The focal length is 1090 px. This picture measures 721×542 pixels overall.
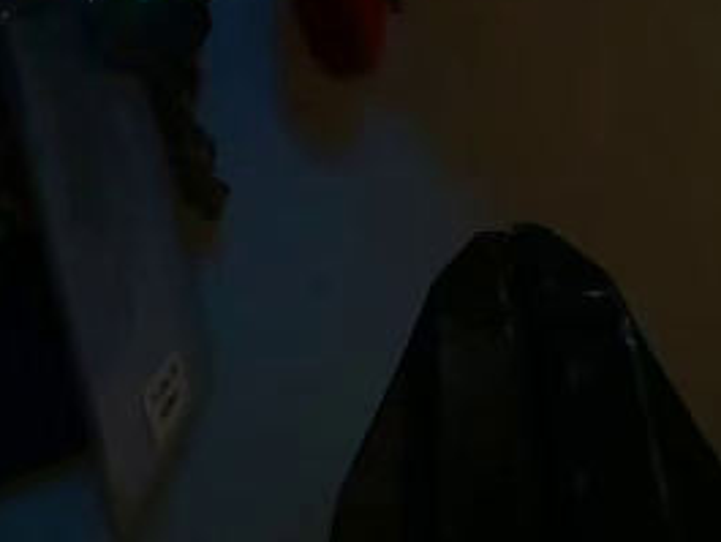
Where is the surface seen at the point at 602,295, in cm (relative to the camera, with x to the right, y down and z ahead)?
(2.1, 0.2, 9.4)

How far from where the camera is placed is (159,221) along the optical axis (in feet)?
0.675

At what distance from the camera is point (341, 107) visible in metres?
0.228

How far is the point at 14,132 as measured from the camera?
0.177 meters

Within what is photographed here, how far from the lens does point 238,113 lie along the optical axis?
217 mm

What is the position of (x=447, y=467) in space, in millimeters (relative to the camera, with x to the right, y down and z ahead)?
(6, 14, 80)

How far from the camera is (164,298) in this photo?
0.210m

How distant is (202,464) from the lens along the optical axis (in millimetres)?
230

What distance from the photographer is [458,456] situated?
8.0 cm

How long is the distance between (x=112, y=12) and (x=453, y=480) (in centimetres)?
13.4

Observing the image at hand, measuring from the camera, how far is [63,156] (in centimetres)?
18.4

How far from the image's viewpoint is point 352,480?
8.7 centimetres

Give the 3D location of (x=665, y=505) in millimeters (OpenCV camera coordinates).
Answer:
(21, 16, 76)
